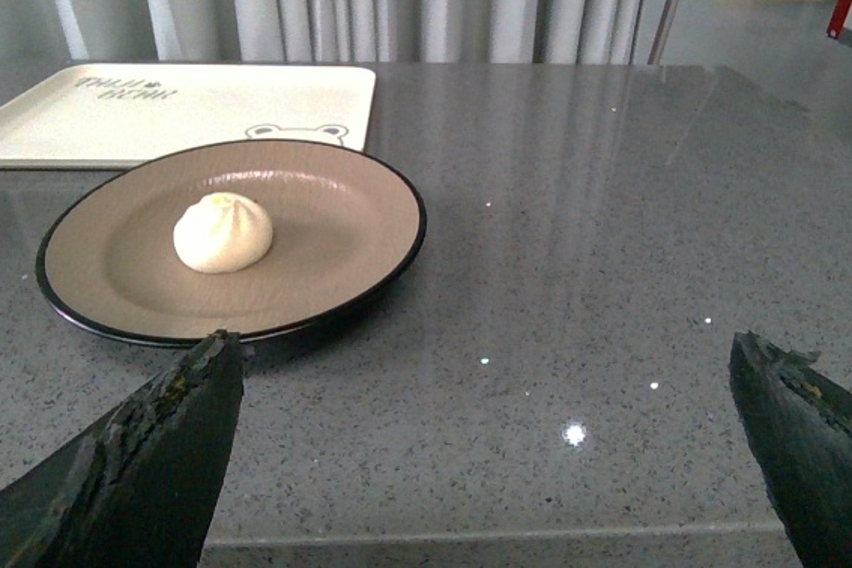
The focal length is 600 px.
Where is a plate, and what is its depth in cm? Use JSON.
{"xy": [349, 215], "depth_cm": 41.0}
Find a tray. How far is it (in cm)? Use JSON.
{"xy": [90, 116], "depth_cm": 62.8}
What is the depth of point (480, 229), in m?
0.448
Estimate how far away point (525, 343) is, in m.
0.342
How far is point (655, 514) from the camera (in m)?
0.252
